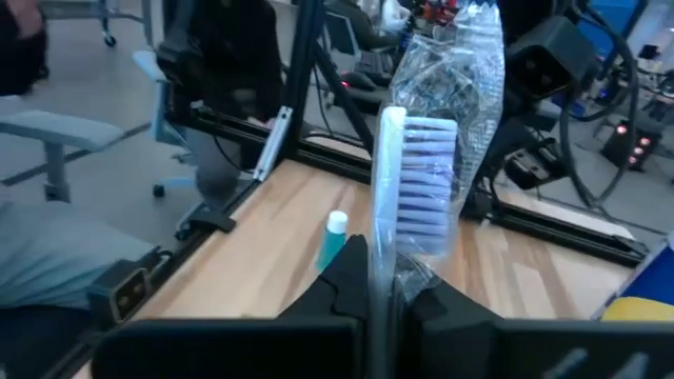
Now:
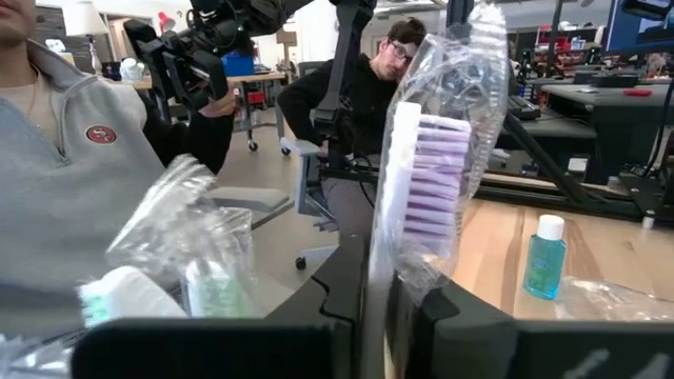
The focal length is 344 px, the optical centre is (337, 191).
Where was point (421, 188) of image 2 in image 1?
moved
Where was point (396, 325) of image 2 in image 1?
on the gripper
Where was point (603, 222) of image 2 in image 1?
hidden
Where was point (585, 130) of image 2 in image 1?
hidden
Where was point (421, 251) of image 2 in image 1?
moved
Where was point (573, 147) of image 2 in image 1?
hidden
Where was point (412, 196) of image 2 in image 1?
moved
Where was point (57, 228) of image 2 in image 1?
out of view
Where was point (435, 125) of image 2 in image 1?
moved
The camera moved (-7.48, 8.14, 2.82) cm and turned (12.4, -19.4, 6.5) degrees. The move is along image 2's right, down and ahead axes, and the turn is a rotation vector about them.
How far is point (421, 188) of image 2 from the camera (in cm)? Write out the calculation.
Same point in image 1: it moved, so can't triangulate
Estimated depth ≈ 7.2 cm
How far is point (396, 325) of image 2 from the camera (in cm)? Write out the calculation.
Same point in image 1: it moves with the camera, so can't triangulate
Estimated depth ≈ 8.0 cm
